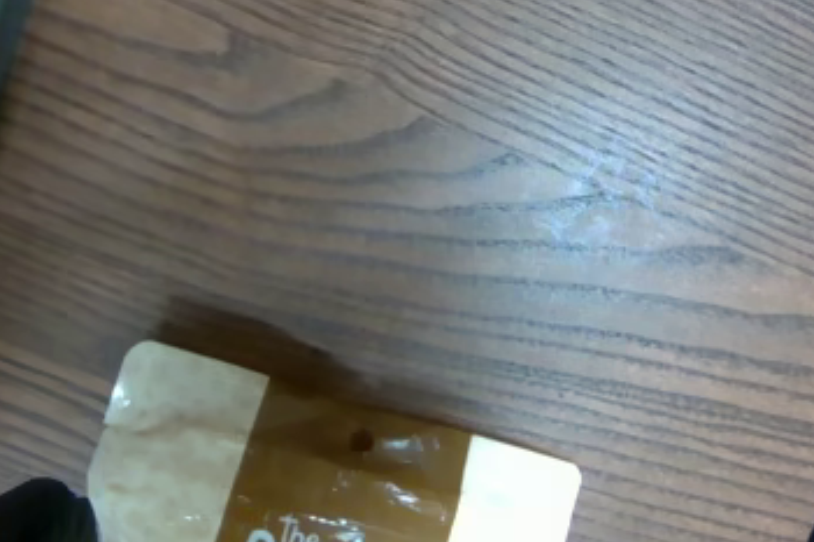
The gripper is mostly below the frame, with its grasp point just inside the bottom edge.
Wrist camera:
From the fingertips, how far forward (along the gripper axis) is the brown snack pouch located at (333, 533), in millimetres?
97 mm

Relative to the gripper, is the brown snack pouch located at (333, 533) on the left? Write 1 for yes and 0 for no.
1

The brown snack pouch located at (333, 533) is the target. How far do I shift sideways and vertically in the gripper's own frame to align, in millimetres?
left: 32 mm, down: 103 mm

